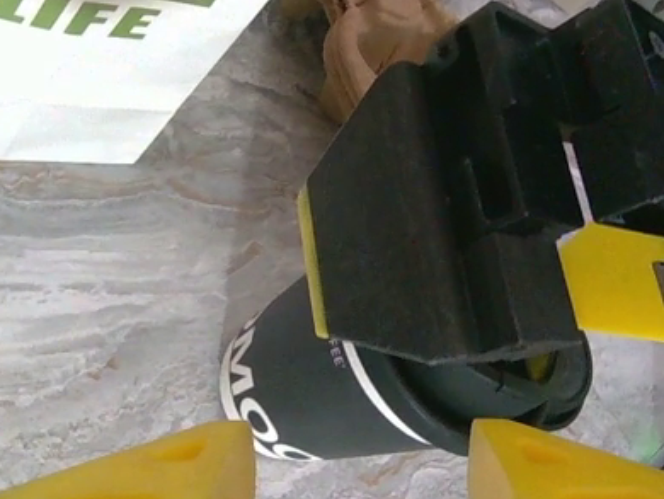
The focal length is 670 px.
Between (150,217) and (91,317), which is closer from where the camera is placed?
(91,317)

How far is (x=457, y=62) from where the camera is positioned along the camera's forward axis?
0.415 feet

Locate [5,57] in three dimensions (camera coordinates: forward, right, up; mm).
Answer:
(202, -100, 59)

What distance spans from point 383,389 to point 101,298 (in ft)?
0.449

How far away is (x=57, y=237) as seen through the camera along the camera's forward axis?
27.0 centimetres

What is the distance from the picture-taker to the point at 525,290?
0.116m

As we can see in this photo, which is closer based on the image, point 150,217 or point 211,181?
point 150,217

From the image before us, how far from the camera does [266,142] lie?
0.346 metres

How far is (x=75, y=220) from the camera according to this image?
27.7 centimetres

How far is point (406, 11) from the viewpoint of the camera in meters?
0.353

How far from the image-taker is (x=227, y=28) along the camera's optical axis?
0.719ft

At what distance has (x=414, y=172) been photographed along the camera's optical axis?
125 millimetres

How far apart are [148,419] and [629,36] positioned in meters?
0.219

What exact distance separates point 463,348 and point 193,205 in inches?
8.47

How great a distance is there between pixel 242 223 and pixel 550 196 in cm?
21.8

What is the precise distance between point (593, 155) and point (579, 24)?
0.089 feet

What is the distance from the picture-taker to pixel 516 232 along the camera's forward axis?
11.8 cm

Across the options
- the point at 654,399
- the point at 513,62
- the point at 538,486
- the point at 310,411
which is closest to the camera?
the point at 538,486

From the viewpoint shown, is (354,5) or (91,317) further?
(354,5)

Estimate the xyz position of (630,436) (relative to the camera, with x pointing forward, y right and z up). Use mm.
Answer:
(422, 189, -118)

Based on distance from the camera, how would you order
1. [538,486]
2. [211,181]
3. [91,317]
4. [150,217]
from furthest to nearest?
[211,181]
[150,217]
[91,317]
[538,486]

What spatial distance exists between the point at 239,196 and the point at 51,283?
0.319 ft

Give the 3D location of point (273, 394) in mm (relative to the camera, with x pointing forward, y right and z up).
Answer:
(240, -21, -51)
